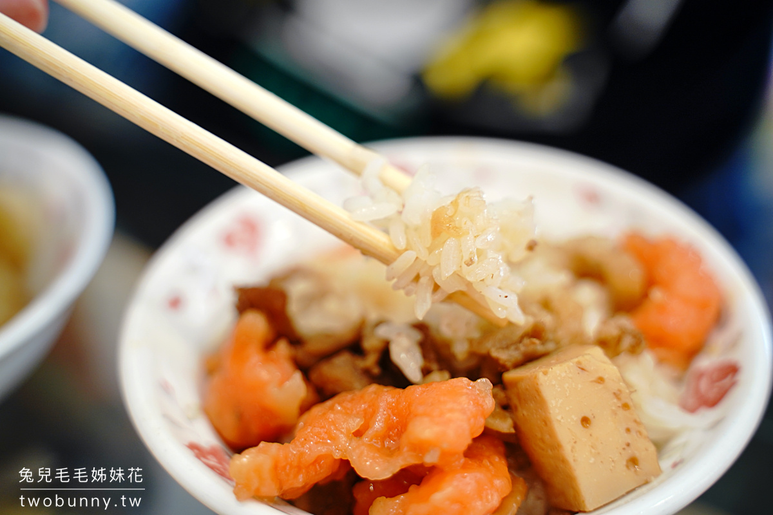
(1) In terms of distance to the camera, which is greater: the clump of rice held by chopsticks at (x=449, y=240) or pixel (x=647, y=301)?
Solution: pixel (x=647, y=301)
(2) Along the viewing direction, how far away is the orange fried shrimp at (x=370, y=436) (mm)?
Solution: 114 millimetres
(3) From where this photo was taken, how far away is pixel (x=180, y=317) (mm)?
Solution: 155 millimetres
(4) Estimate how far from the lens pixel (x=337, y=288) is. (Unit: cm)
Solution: 15.7 centimetres
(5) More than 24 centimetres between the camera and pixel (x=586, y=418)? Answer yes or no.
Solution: no
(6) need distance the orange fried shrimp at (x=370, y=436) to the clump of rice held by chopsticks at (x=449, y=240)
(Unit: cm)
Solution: 3.6 centimetres
